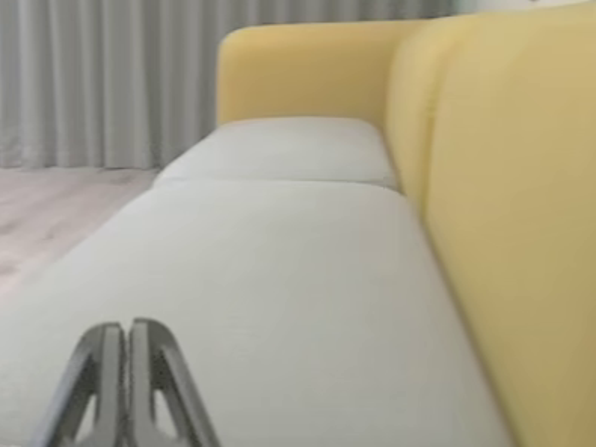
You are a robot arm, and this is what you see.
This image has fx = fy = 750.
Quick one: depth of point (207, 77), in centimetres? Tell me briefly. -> Along the camera's viewing axis, point (207, 77) is 372.4 centimetres out.
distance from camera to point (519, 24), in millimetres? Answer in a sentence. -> Seen from the camera, point (519, 24) lies at a depth of 1135 millimetres.
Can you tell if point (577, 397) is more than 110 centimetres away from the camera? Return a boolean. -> False
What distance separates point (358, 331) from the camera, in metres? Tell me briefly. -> Looking through the camera, point (358, 331) is about 0.779 metres away.
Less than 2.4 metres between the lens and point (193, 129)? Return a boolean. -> False
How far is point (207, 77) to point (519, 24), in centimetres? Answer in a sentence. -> A straight line from point (207, 77) to point (519, 24) would be 272.9 centimetres long.
